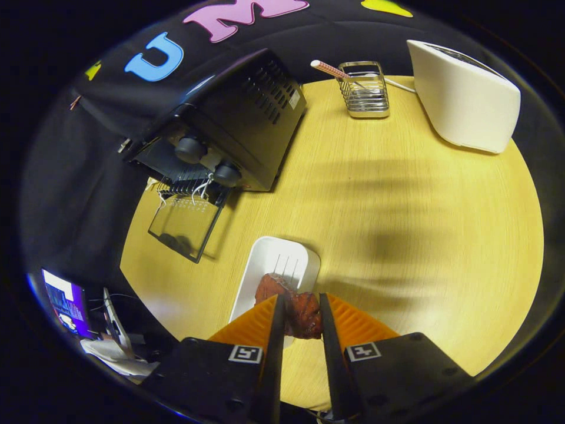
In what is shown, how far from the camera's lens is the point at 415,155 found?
0.212 metres

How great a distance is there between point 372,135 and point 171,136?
0.935 feet

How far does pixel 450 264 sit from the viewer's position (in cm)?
14.3

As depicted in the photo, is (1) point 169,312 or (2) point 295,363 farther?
(1) point 169,312

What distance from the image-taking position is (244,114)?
216 mm

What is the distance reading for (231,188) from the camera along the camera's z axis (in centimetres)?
31.0

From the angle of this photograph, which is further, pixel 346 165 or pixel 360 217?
pixel 346 165

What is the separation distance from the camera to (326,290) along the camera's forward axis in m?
0.205

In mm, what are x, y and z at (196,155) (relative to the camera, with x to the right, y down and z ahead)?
(-100, -74, 198)

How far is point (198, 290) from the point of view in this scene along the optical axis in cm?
30.9

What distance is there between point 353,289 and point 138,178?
1284mm

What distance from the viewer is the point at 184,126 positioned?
6.50 inches

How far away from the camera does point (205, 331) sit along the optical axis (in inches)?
10.45

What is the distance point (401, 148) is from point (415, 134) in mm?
45

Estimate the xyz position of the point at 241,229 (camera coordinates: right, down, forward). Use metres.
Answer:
(-0.066, 0.032, 0.305)

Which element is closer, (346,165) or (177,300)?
(346,165)

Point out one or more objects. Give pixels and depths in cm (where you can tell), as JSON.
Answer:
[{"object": "striped straw", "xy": [331, 69]}, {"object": "toaster oven", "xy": [233, 118], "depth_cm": 20.4}, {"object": "round wooden table", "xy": [416, 235], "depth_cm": 17.8}, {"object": "wire rack", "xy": [190, 189]}, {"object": "white toaster", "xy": [463, 97]}, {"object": "wire basket", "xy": [366, 91]}]

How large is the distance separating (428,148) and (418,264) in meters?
0.189
